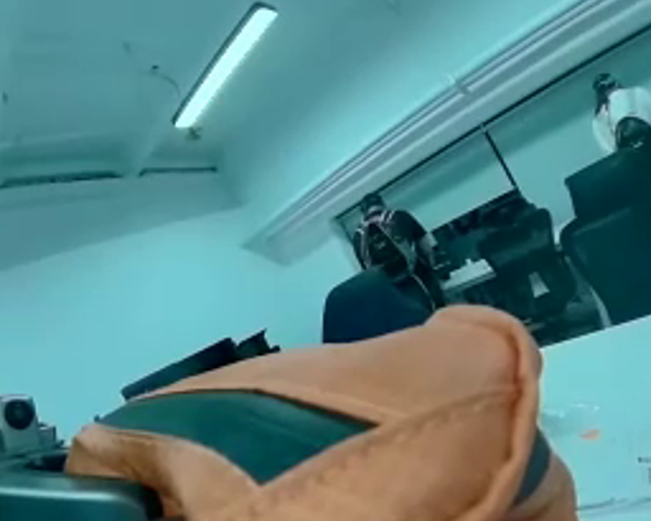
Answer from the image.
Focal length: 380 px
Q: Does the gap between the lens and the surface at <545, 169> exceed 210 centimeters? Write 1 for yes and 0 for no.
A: 1
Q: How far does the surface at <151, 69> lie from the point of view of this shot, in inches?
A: ~107.2 inches
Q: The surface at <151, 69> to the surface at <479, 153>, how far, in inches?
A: ~111.7 inches
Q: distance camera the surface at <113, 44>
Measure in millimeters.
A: ~2326 millimeters
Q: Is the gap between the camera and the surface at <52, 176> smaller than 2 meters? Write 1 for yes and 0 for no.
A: 0
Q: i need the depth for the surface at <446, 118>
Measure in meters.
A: ~3.171 meters
